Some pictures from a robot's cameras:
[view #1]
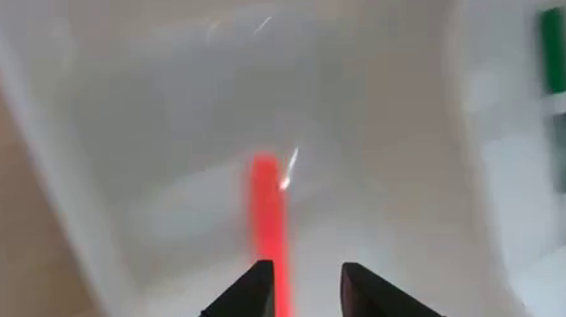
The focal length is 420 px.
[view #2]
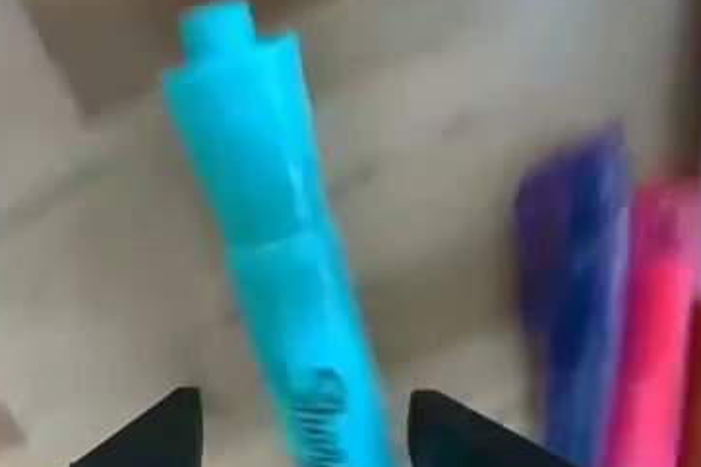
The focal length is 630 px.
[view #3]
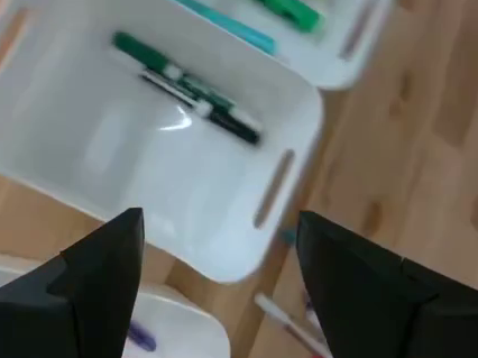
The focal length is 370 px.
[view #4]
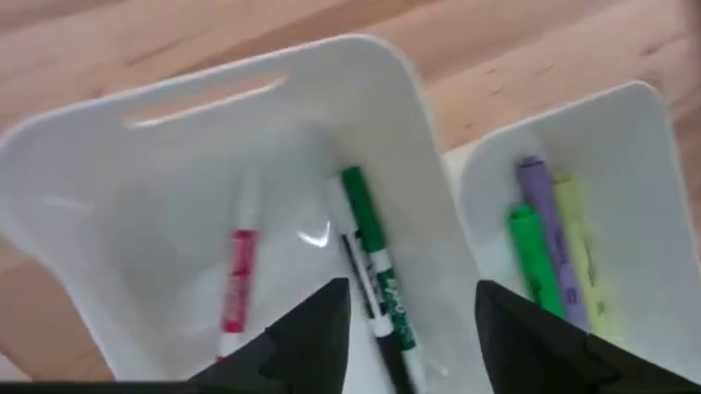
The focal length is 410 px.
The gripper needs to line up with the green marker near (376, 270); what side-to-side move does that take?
Left by 14 mm.
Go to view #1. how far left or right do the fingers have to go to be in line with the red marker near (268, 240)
Left by 14 mm.
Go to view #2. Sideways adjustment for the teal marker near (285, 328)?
Left by 6 mm.
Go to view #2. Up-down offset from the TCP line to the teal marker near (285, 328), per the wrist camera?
Up by 23 mm.
